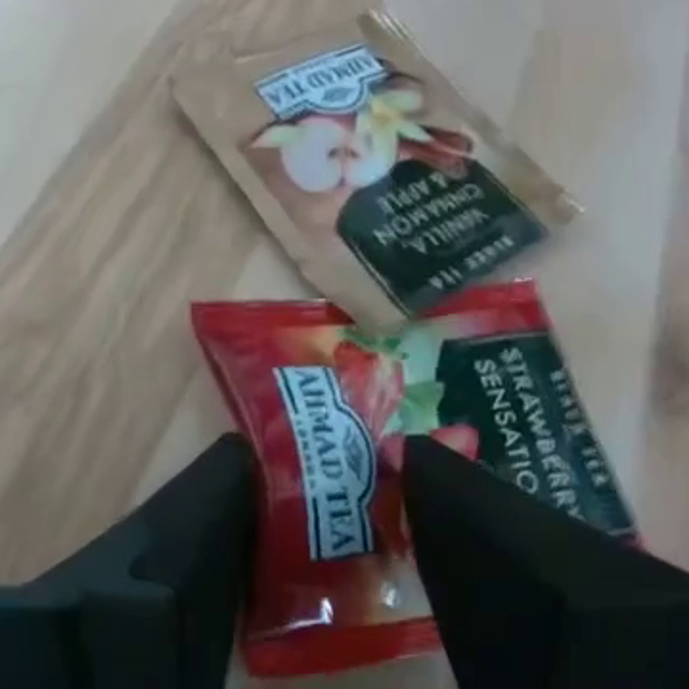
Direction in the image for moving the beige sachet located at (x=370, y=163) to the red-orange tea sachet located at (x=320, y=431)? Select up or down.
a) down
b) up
a
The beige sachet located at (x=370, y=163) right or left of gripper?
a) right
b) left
a
